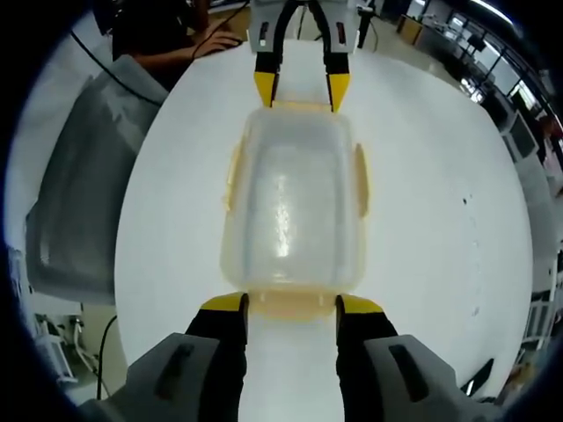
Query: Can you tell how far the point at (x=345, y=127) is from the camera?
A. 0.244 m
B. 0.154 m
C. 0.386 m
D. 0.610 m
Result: A
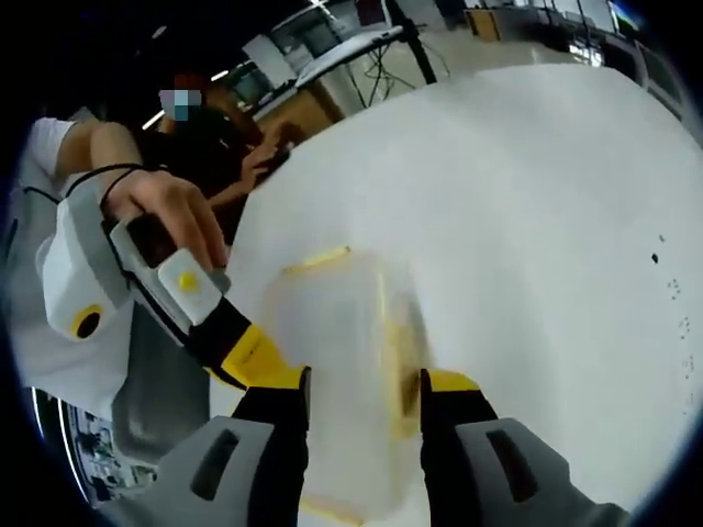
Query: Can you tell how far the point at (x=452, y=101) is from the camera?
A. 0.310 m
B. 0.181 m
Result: A
